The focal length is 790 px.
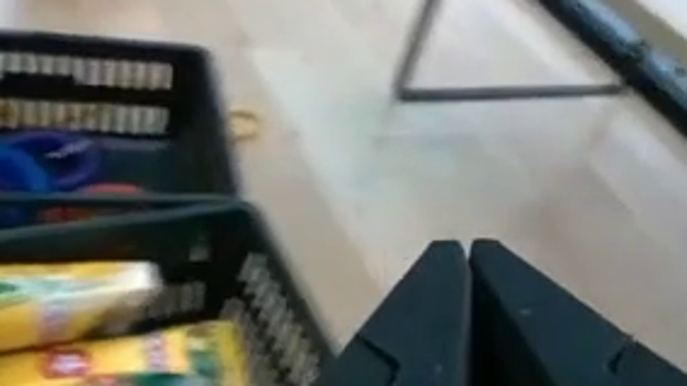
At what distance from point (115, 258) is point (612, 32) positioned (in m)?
0.493

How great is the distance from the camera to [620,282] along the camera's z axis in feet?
1.369

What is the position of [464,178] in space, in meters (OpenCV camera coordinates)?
(0.071, -0.009, 0.457)

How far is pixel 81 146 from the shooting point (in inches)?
14.74

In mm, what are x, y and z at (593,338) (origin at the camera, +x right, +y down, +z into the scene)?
(24, 14, 75)

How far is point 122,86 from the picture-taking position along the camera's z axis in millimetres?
389

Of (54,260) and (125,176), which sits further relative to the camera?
(125,176)

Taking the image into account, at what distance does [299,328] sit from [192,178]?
128mm

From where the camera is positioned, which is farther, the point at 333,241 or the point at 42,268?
the point at 333,241

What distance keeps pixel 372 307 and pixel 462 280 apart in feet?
0.898

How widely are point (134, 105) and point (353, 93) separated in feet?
0.494

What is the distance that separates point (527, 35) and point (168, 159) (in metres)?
0.358

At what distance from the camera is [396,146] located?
18.27 inches

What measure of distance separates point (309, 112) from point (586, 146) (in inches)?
7.53

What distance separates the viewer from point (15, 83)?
37.4cm

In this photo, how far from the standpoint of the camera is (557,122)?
1.762ft

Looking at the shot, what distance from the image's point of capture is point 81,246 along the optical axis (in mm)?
282

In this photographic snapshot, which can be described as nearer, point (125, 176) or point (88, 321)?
point (88, 321)

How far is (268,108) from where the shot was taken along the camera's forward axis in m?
0.462

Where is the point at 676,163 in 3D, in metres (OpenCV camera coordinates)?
(0.232, -0.020, 0.534)

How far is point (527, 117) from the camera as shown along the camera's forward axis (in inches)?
20.87
